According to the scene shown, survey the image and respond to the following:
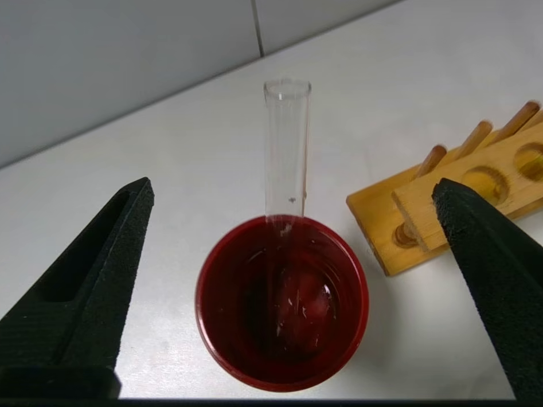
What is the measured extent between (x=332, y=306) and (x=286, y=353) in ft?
0.141

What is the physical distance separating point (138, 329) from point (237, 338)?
92 millimetres

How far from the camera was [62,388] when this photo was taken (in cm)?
6.1

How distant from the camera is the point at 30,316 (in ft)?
0.230

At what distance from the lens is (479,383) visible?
0.235 m

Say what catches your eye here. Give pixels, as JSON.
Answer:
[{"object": "cup", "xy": [243, 342]}, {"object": "empty clear tube", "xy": [288, 141]}]

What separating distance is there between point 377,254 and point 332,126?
113 millimetres

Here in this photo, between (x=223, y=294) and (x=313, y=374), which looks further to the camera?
(x=223, y=294)

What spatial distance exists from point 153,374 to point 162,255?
85 millimetres

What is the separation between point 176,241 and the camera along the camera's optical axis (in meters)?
0.289

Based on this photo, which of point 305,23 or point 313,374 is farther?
point 305,23

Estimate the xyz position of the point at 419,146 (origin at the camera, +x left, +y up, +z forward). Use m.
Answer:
(-0.117, 0.045, 0.295)

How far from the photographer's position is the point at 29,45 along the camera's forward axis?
245 millimetres

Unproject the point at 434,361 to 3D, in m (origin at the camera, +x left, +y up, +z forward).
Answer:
(-0.107, -0.103, 0.242)

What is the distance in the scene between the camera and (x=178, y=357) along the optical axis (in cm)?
26.0

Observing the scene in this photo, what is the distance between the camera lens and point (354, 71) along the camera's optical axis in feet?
1.068

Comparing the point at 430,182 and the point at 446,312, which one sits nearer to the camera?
the point at 430,182

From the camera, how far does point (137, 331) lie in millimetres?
269
